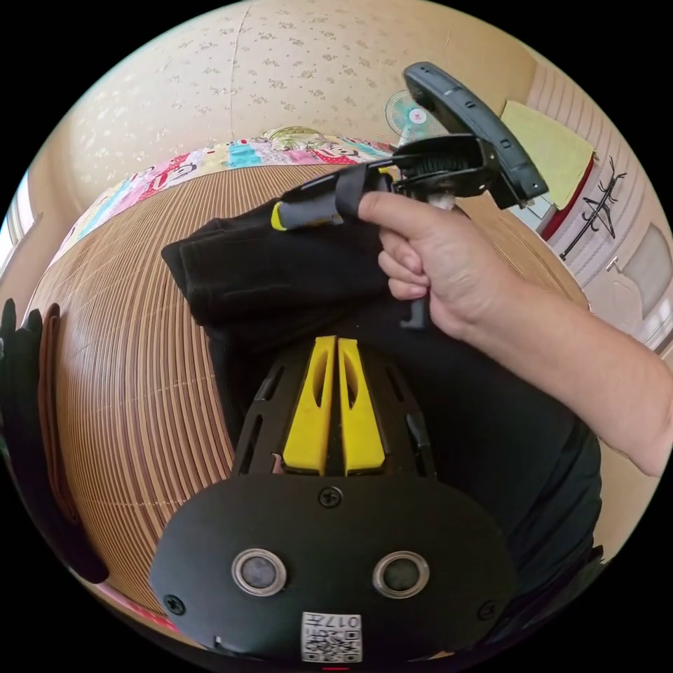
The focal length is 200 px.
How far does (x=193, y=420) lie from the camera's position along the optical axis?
145mm

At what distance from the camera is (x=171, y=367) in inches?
6.28

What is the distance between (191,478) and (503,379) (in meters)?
0.375

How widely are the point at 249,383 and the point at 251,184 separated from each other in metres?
0.525

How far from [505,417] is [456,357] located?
0.108 m

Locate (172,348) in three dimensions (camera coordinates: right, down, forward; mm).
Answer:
(-183, 6, 169)

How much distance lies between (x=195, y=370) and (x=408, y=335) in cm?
23.5

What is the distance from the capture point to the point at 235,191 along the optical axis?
359mm

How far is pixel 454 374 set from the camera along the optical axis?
20.8 centimetres

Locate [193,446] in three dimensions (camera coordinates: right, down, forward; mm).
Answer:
(-132, 94, 134)

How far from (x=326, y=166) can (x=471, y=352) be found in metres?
0.756

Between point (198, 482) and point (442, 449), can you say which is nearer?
point (198, 482)

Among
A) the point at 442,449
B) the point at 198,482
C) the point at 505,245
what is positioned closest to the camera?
the point at 198,482

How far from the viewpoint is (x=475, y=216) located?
53.1 cm

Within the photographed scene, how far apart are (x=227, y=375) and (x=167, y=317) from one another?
137 millimetres

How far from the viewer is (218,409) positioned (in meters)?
0.158

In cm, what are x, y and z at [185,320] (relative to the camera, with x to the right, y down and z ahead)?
(-18.1, -2.7, 18.7)

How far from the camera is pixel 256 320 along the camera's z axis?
6.82 inches

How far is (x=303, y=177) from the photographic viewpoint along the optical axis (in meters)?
0.447

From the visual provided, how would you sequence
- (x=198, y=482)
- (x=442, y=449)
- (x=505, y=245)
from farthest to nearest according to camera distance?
(x=505, y=245) > (x=442, y=449) > (x=198, y=482)

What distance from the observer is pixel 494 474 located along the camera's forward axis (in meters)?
0.156

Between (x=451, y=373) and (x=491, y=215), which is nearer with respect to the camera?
(x=451, y=373)

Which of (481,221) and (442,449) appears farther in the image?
(481,221)
